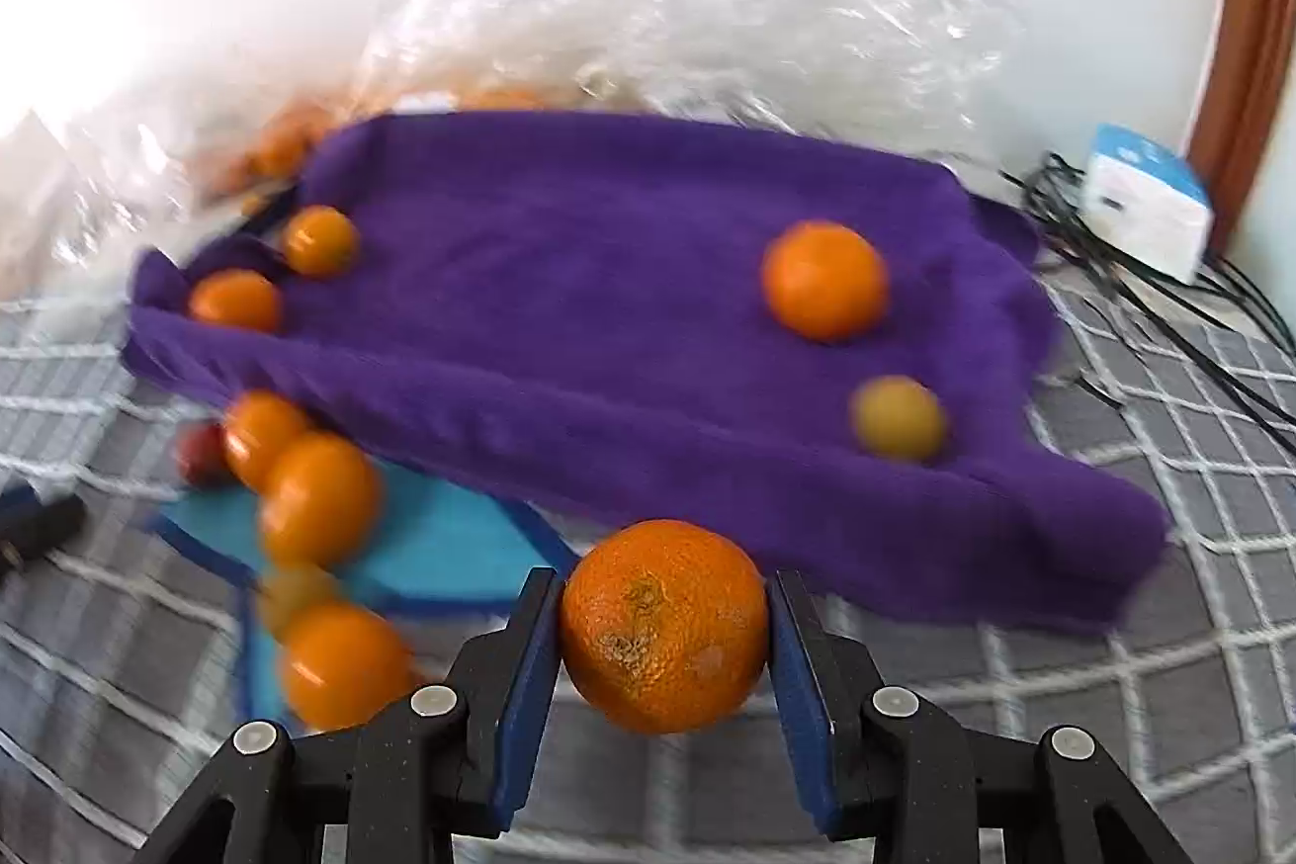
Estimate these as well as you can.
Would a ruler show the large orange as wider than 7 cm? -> no
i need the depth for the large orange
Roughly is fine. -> The large orange is at a depth of 9 cm.
